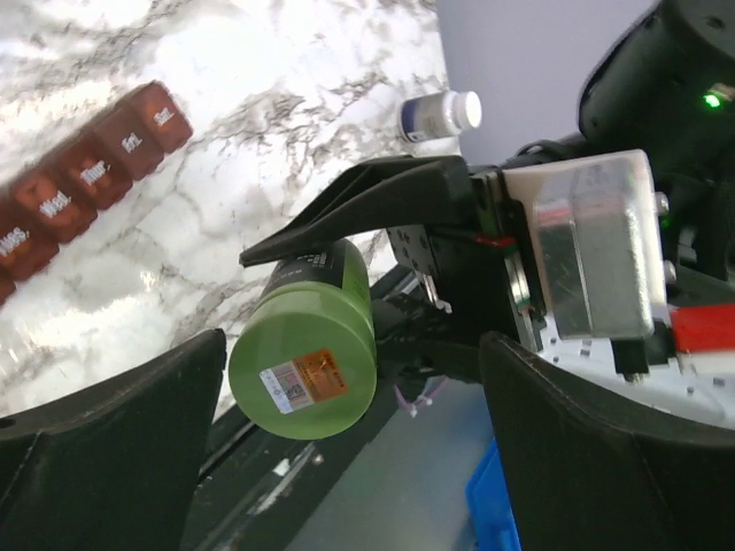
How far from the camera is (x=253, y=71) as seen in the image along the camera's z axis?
14.43 inches

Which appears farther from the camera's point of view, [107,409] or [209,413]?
[209,413]

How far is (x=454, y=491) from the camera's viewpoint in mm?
697

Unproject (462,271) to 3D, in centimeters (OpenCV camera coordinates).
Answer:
(3.9, -0.4, 19.3)

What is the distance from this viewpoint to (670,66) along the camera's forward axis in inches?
6.06

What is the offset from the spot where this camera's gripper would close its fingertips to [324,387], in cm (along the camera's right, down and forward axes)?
(-0.9, 1.7, 0.3)

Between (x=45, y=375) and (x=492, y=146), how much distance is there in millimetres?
623

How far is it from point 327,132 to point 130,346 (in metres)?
0.265

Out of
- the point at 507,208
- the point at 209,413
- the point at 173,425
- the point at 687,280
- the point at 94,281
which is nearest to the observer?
the point at 173,425

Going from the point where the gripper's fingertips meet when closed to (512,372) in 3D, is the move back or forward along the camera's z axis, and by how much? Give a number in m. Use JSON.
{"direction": "back", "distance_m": 0.035}

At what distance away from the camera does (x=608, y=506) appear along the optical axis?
6.9 cm

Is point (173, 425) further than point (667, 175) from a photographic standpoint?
No

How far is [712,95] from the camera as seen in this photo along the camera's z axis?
0.151 metres

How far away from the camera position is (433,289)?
232 millimetres

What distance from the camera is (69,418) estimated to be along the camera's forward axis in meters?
0.075

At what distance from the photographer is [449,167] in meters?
0.150

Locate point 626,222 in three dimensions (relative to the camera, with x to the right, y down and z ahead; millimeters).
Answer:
(60, -14, 104)

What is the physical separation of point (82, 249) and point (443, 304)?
22.1 centimetres

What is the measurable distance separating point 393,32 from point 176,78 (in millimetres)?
300

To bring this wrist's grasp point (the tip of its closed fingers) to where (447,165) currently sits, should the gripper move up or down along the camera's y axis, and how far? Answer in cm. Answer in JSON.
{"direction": "up", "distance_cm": 5.7}

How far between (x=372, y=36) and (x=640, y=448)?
519 millimetres

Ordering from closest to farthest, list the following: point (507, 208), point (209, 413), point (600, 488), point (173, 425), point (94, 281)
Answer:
point (600, 488) < point (173, 425) < point (209, 413) < point (507, 208) < point (94, 281)

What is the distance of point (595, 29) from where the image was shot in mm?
541

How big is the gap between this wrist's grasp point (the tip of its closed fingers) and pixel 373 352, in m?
0.011

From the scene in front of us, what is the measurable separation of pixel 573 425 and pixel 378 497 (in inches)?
20.12

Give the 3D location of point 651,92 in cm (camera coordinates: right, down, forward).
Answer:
(10.3, -6.9, 16.3)

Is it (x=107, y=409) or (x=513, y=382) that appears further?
(x=513, y=382)
